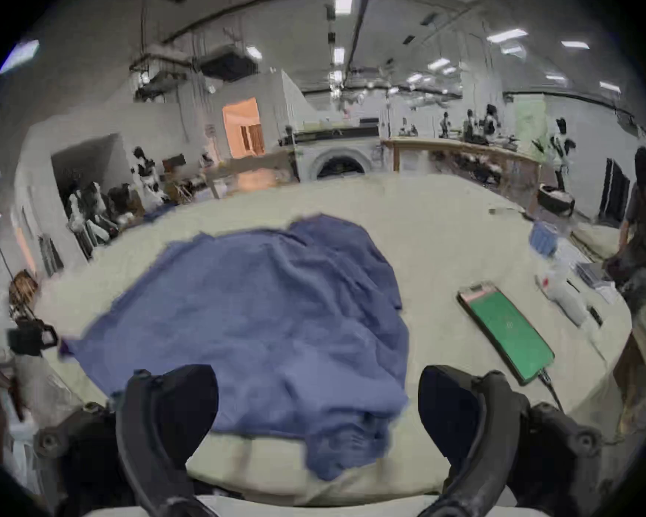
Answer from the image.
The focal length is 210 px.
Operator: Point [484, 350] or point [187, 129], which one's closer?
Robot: Point [484, 350].
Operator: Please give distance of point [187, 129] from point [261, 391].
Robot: 689.6 centimetres.
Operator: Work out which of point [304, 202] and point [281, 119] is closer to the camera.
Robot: Point [304, 202].
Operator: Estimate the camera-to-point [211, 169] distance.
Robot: 148.0 centimetres.
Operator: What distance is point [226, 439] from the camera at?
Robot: 14.2 centimetres.
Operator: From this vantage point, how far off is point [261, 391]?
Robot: 17.4 centimetres.
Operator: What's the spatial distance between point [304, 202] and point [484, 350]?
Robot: 64.5 centimetres.
